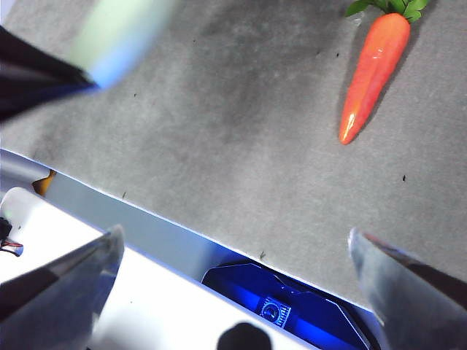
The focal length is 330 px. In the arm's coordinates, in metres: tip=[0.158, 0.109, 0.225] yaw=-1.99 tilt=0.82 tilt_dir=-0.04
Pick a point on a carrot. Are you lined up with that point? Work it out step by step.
Carrot: at (388, 36)
Spot straight below the gripper: (319, 278)
Offset right in the picture ≈ 0.092 m
Offset up in the picture ≈ 0.226 m
Picture right, in the arm's axes = (cos(yaw), sin(yaw)) = (cos(-1.99), sin(-1.99)) = (-0.407, -0.913)
Picture up, in the arm's axes = (-sin(yaw), cos(yaw)) = (0.913, -0.407)
Move = offset right × picture right + offset up × picture up = 0.092 × (-0.407, -0.913) + 0.226 × (0.913, -0.407) = (0.169, -0.176) m
Goal = tip + move = (0.158, 0.109) + (0.169, -0.176) = (0.327, -0.067) m
Distance to move = √(0.169² + (-0.176)²) = 0.244 m
Lined up (within 0.02 m)? 0.244 ≥ 0.02, so no
